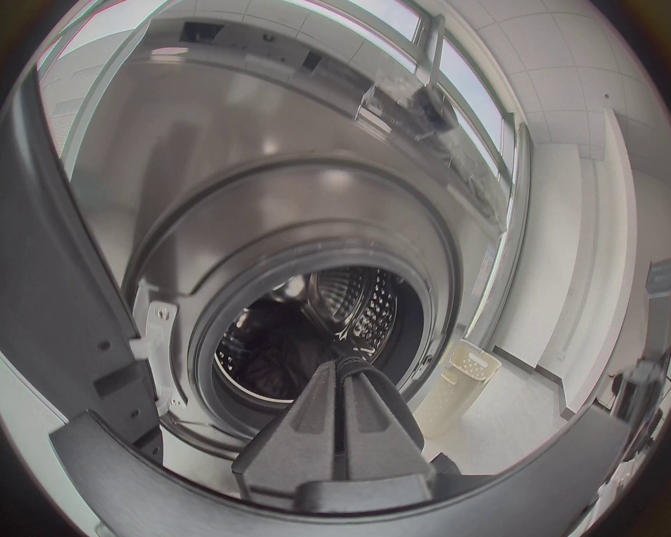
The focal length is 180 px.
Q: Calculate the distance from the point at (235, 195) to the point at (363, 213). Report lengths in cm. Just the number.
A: 10.7
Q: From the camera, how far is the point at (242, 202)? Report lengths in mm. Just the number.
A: 116
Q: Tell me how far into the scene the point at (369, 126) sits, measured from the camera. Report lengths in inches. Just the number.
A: 5.0
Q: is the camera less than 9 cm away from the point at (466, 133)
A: No
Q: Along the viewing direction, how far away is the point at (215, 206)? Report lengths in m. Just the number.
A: 0.108
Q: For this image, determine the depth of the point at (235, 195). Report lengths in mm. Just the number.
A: 112
